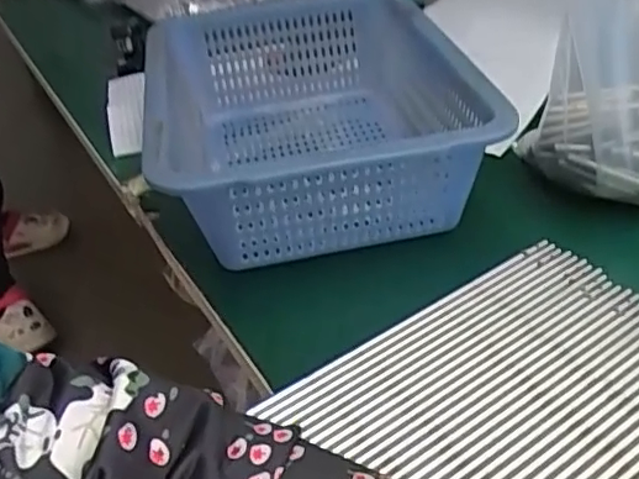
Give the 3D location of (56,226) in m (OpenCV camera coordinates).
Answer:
(-0.725, -0.037, 1.934)

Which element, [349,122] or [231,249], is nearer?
[231,249]

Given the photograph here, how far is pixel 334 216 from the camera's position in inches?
17.45

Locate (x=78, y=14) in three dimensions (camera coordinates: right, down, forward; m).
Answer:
(-0.408, -0.382, 1.178)

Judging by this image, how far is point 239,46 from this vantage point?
0.64 metres

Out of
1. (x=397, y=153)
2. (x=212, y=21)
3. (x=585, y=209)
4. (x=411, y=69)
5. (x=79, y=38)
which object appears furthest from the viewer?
(x=79, y=38)

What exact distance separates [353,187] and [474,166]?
0.08 m

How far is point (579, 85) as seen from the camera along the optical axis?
0.53 metres

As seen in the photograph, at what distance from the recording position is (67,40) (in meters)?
1.20

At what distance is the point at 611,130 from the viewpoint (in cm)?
48.6

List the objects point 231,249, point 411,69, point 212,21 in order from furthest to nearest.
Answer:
point 212,21 > point 411,69 > point 231,249

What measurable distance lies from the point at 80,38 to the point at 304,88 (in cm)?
66.3

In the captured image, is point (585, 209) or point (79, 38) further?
point (79, 38)

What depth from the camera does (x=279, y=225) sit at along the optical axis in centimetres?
43.8

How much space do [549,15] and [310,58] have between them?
223 mm

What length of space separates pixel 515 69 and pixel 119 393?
0.64 meters

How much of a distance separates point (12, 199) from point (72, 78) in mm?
836

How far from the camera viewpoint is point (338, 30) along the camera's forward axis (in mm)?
647

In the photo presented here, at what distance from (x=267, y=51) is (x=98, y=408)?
484 millimetres

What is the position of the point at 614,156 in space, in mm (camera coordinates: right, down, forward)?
(203, -57, 468)

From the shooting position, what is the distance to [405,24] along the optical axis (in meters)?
0.58

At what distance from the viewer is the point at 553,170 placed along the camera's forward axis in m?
0.51
